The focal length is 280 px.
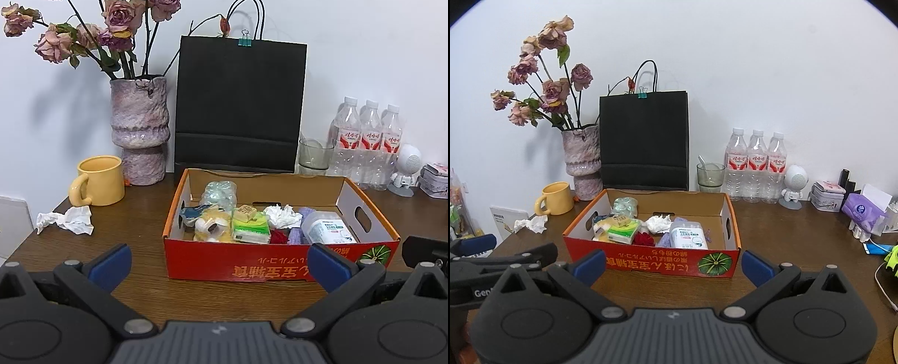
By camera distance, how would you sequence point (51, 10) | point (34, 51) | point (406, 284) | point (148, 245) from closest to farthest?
point (406, 284) → point (148, 245) → point (51, 10) → point (34, 51)

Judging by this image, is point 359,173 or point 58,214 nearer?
point 58,214

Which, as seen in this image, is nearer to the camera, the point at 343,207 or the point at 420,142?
the point at 343,207

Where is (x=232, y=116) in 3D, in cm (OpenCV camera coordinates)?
(1.7, -13.3, 54.7)

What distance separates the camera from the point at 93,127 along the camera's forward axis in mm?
684

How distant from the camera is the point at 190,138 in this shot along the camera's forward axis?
56.5cm

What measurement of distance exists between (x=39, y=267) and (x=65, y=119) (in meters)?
0.484

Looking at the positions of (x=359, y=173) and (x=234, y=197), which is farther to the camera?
(x=359, y=173)

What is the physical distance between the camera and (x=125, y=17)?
1.252ft

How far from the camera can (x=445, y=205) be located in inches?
23.23

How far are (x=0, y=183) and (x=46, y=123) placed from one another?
36.2 centimetres

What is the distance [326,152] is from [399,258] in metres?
0.296

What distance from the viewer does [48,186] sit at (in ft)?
2.514

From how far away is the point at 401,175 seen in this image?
2.107ft

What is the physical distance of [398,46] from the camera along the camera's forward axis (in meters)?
0.548

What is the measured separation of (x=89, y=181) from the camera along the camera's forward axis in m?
0.496

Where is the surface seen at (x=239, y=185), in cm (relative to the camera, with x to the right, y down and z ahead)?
(3.0, 0.6, 54.6)

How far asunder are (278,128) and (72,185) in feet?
1.375

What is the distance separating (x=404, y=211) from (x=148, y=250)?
1.890ft

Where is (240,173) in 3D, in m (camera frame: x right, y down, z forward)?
(0.033, -0.018, 0.538)

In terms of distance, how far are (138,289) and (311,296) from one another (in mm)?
229

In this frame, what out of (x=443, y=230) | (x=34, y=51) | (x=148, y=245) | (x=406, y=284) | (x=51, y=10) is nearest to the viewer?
(x=406, y=284)

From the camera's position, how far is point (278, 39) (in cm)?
57.5
